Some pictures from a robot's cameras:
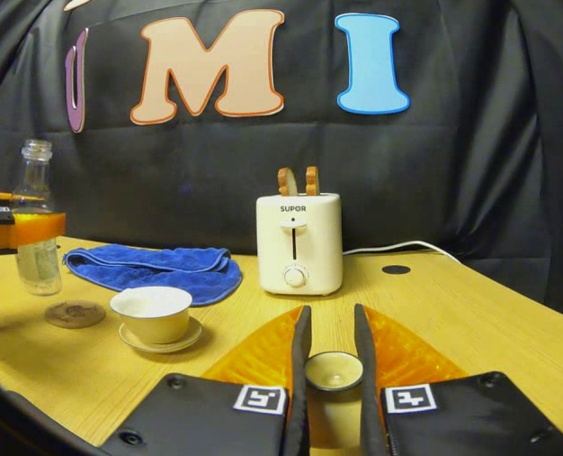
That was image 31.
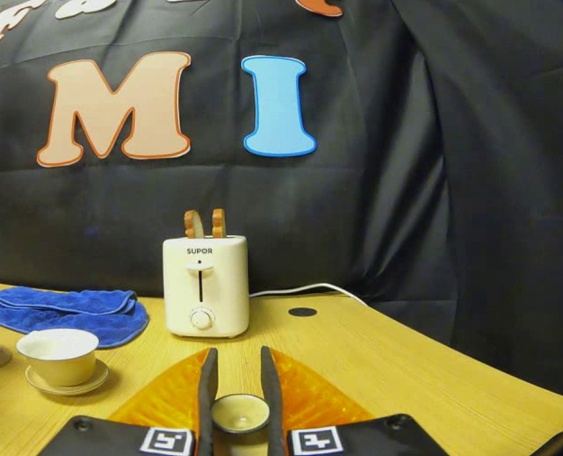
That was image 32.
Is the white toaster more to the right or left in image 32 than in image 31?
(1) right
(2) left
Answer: (2) left
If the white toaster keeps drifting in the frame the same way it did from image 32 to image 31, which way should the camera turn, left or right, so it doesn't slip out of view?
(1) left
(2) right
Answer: (2) right
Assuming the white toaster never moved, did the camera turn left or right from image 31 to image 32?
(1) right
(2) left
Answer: (1) right
